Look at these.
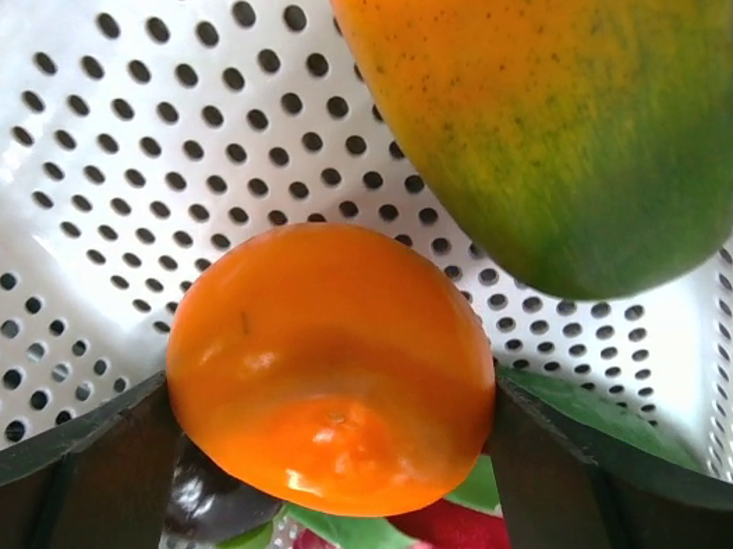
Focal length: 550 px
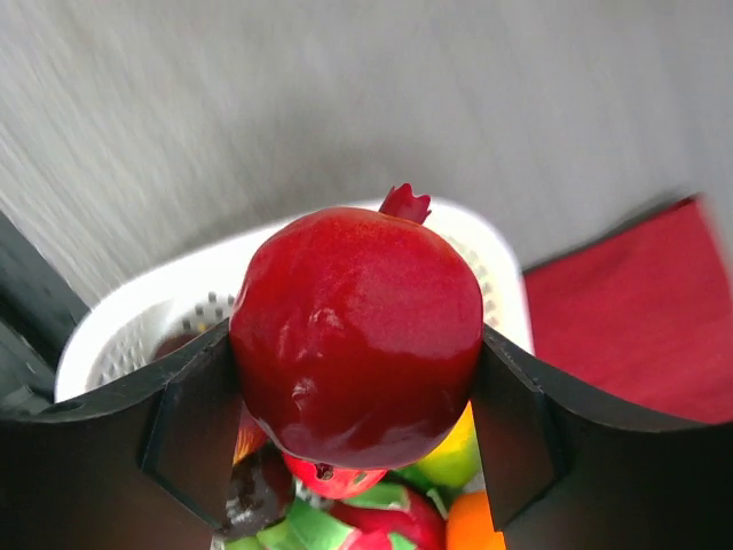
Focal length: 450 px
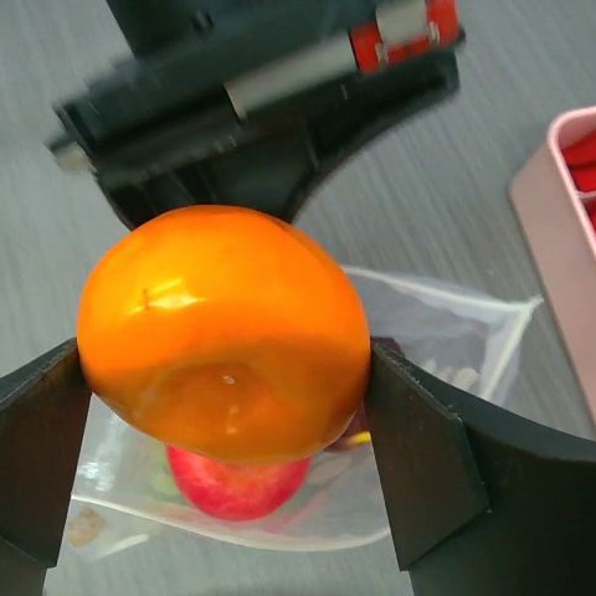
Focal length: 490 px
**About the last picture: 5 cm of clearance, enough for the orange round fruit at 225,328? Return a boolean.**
false

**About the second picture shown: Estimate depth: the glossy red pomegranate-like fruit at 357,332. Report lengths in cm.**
10.2

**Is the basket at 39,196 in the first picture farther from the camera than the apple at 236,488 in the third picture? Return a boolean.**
false

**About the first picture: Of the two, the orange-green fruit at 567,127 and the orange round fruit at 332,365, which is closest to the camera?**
orange-green fruit

